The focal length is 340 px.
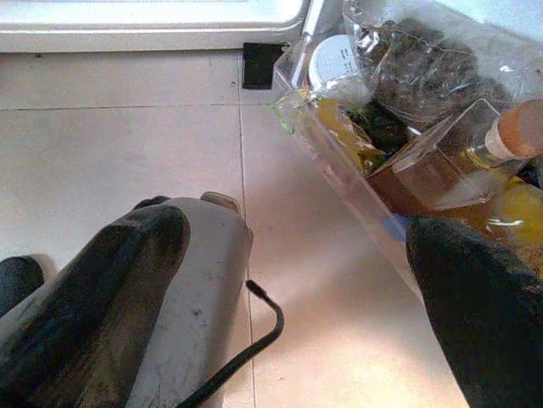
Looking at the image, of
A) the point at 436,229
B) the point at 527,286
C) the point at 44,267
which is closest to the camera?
the point at 527,286

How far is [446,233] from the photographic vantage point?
0.276ft

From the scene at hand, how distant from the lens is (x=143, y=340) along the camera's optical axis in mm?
79

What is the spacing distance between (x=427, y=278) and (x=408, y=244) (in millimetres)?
17

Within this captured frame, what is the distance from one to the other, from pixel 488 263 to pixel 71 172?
24.25 inches

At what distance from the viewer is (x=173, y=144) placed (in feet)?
1.917

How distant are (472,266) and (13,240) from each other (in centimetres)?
64.3

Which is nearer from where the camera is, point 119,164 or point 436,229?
point 436,229

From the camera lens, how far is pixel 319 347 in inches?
21.07

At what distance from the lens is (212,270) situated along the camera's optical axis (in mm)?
147

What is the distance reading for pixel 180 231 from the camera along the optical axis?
0.101m

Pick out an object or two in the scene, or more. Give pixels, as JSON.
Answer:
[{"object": "amber bottle", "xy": [442, 161]}, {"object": "dark bag", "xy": [416, 59]}]

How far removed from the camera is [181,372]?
10.7 centimetres

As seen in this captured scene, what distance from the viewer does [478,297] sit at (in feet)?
0.229

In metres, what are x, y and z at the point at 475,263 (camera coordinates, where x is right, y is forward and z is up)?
(0.042, 0.070, -0.013)

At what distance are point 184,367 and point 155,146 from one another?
52.1 centimetres

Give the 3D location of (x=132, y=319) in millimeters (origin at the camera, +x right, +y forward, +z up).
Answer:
(-29, 70, -25)

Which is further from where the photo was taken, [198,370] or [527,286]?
[198,370]
